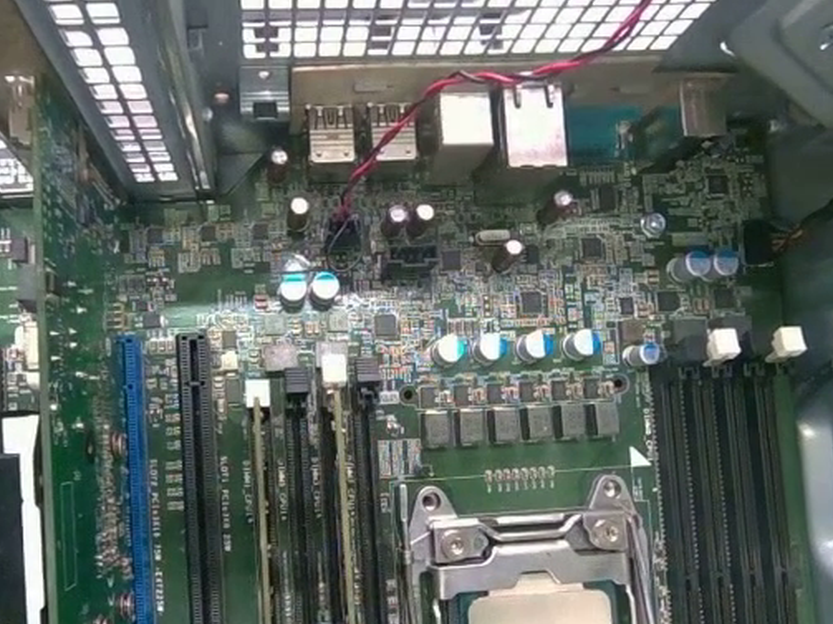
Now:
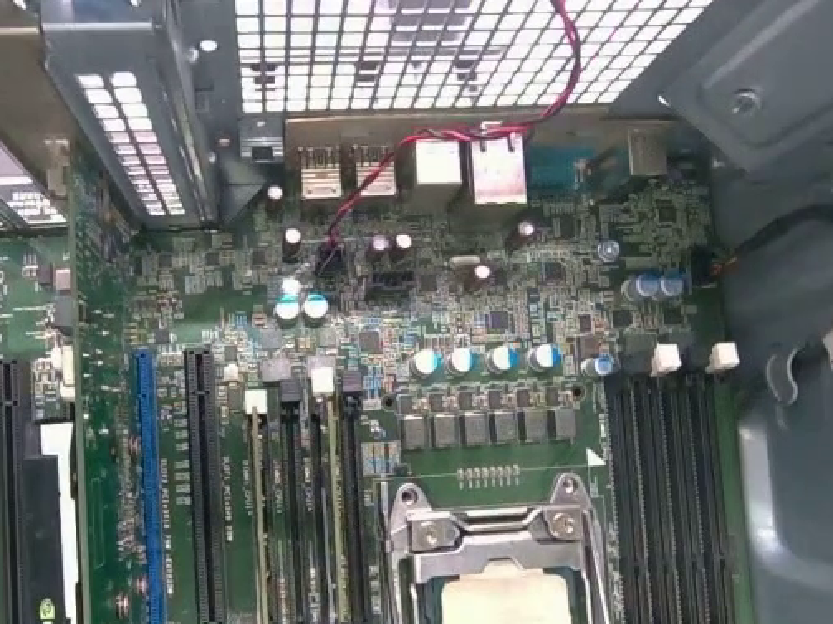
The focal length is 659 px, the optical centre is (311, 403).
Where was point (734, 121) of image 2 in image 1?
[817, 65]
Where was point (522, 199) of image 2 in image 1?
[562, 162]
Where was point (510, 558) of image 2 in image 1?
[546, 571]
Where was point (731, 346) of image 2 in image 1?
[796, 331]
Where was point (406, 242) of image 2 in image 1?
[428, 213]
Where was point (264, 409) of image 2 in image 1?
[267, 402]
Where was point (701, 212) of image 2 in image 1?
[756, 183]
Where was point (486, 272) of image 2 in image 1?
[518, 247]
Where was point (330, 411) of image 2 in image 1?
[342, 404]
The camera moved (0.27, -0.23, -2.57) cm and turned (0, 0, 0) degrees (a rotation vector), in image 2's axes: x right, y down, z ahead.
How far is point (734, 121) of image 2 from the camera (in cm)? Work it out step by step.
In image 1: (817, 65)
Lens distortion: small
Corrected for the turn = (817, 65) rotated by (0, 0, 0) degrees = (817, 65)
Parallax in x = 817 − 734 = 83 px
Pixels from centre = 817 − 311 = 506 px
Depth = (focal length × move right − pixels from centre × move ahead) / parallax = (659 × 0.27 − 506 × (-2.57)) / 83 = (177.93 − (-1300.42)) / 83 = 1478.35 / 83 = 17.8 cm
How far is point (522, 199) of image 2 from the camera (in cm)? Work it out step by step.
In image 1: (562, 162)
Lens distortion: small
Corrected for the turn = (562, 162) rotated by (0, 0, 0) degrees = (562, 162)
Parallax in x = 562 − 522 = 40 px
Pixels from centre = 562 − 311 = 251 px
Depth = (focal length × move right − pixels from centre × move ahead) / parallax = (659 × 0.27 − 251 × (-2.57)) / 40 = (177.93 − (-645.07)) / 40 = 823 / 40 = 20.6 cm
